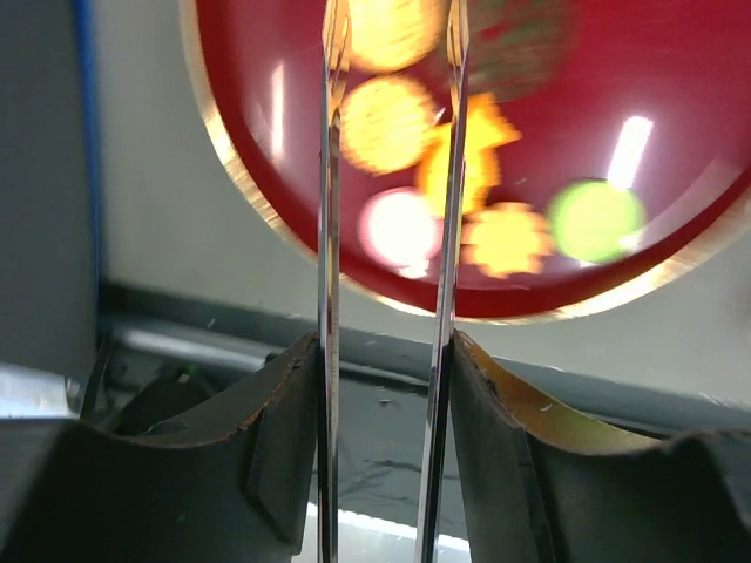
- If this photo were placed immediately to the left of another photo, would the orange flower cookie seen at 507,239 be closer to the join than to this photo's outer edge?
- yes
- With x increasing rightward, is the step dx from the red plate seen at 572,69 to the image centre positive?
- no
